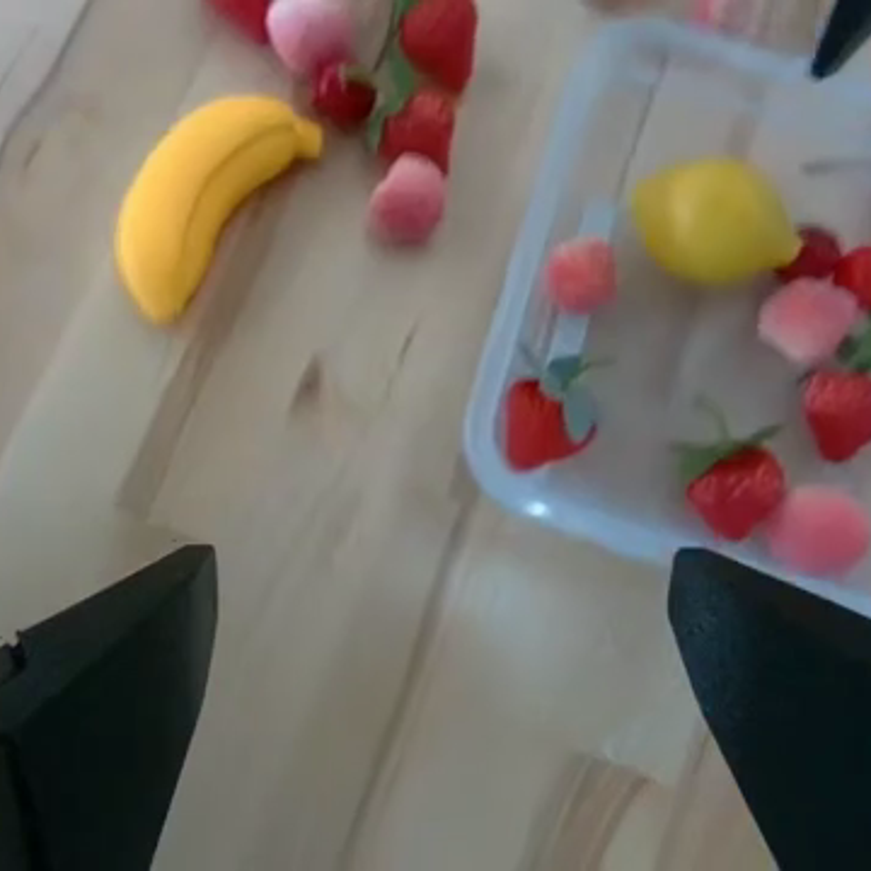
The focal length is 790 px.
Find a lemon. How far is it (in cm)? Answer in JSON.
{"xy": [712, 218], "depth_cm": 27.0}
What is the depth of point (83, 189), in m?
0.301
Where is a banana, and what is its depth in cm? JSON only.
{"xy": [243, 134], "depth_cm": 28.0}
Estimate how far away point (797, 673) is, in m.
0.080
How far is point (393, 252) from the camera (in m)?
0.302
